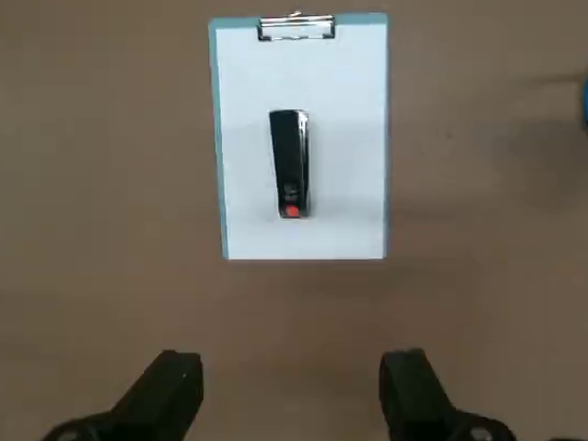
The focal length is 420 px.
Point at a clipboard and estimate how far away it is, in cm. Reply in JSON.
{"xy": [220, 146], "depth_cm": 54.4}
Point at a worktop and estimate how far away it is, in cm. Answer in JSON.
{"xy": [78, 232], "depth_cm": 57.7}
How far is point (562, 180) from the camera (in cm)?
53.3
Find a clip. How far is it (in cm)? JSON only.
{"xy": [296, 30], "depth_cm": 50.9}
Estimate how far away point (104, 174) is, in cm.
56.0
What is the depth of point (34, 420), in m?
0.64
